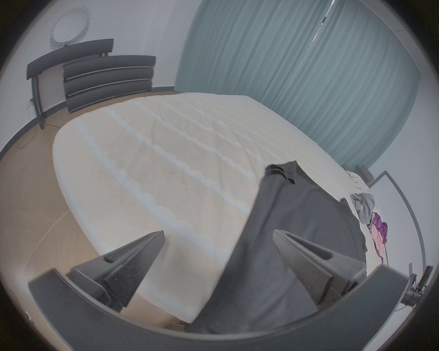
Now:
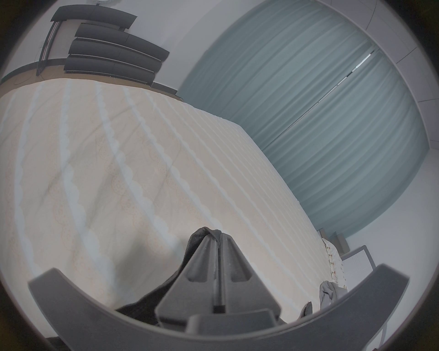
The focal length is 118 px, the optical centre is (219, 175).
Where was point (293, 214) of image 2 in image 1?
[313, 149]
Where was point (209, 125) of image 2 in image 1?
[236, 104]
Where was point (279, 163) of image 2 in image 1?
[289, 117]
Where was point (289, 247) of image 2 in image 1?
[315, 163]
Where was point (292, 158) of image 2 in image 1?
[298, 109]
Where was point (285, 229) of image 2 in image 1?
[309, 155]
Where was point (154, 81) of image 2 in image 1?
[153, 86]
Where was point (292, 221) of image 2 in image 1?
[312, 152]
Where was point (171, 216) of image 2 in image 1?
[261, 143]
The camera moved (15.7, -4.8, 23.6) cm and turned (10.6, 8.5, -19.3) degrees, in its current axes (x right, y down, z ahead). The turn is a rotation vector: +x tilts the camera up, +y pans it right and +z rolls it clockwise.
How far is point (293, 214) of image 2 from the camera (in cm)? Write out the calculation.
Same point in image 1: (313, 149)
Lens distortion: too large to triangulate
Depth ~ 57.6 cm
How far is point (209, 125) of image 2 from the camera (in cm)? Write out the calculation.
Same point in image 1: (236, 104)
Lens distortion: too large to triangulate
Depth ~ 47.4 cm
